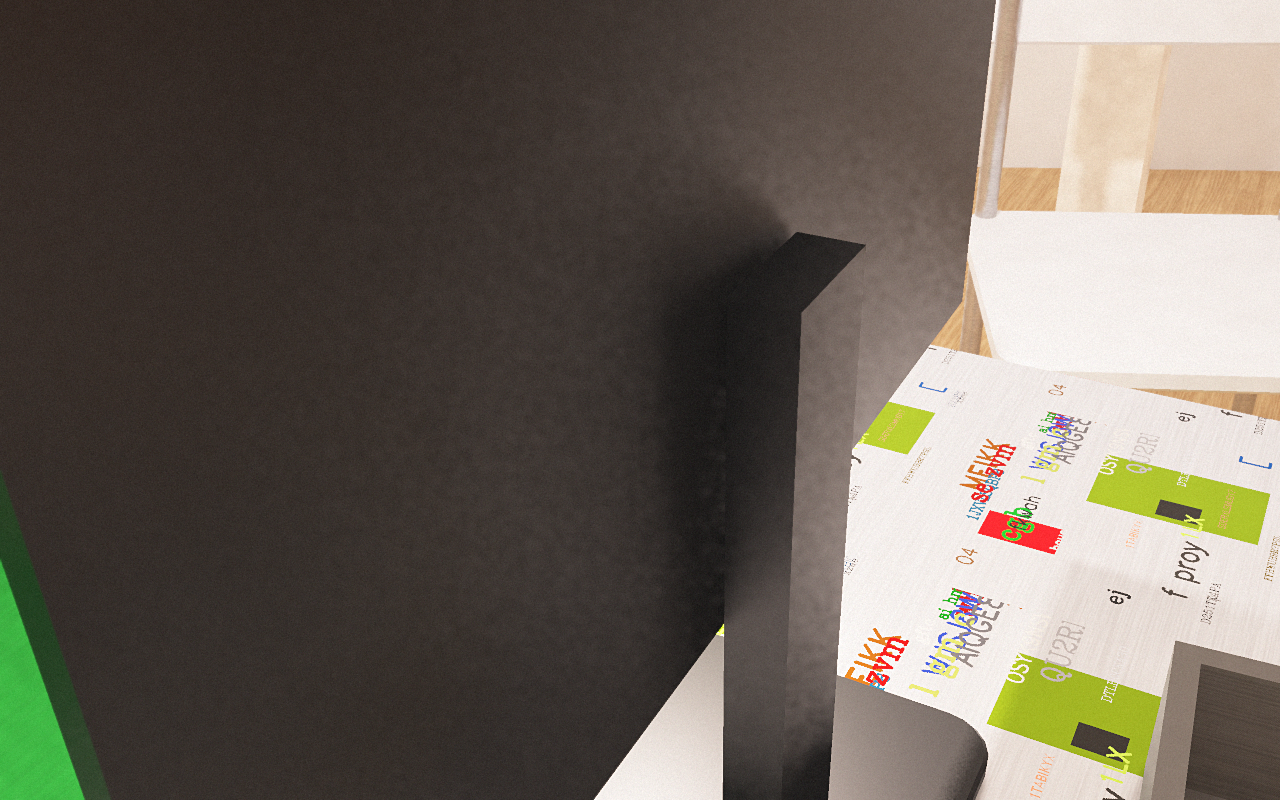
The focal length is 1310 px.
Question: What's the depth to the spot at pixel (1075,530)? Reply in plain English.
Answer: The depth is 759 mm.

Question: I want to know how far the spot at pixel (1261,777) is from the camera. Reply in plain English.
Answer: 569 mm, roughly.

Question: Given the spot at pixel (1193,269) and the spot at pixel (1056,186), return the one farther from the camera. Reply in plain English.
Answer: I'd go with the spot at pixel (1056,186).

Question: Estimate the real-world distance between the spot at pixel (730,444) and the spot at pixel (1193,269). Reply in plain English.
Answer: Roughly 1295 mm.

Question: Give the depth of the spot at pixel (142,345) relative to the camera. Reply in plain English.
Answer: The depth is 206 mm.

